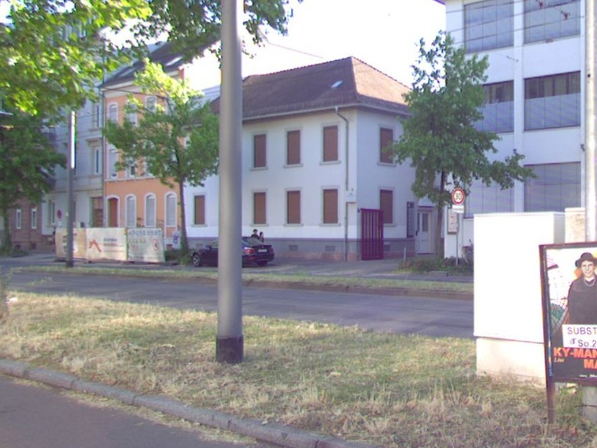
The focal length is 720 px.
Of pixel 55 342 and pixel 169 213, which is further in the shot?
pixel 169 213

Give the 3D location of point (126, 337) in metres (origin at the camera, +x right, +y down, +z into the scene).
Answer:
(-1.99, 1.31, 9.19)

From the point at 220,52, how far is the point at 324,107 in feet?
102

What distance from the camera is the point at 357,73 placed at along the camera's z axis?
139 feet

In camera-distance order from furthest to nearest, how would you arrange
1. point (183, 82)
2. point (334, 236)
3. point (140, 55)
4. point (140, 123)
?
point (183, 82) > point (140, 123) > point (334, 236) > point (140, 55)

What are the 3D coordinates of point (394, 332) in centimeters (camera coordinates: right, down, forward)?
(154, 169, 1145)

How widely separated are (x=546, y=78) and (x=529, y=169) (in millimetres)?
3830

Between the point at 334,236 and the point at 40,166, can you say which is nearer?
the point at 334,236

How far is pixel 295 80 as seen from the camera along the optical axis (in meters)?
46.1

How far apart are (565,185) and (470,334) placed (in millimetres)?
19886

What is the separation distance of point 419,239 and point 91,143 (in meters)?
26.7

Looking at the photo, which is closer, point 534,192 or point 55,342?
point 55,342

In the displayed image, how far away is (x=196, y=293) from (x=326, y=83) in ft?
78.6

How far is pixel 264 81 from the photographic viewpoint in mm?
49550

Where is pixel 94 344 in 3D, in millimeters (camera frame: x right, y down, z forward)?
(-2217, 1310, 8699)

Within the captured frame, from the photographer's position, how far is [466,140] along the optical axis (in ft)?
89.4

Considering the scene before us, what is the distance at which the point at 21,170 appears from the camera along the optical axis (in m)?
52.9

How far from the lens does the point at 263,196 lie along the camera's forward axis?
4227 centimetres

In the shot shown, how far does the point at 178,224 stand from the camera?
48172 mm

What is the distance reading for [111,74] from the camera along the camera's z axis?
34.4 feet

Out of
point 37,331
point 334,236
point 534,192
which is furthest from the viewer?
point 334,236

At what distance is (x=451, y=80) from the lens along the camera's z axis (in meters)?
27.1

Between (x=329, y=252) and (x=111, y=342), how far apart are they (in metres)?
29.8
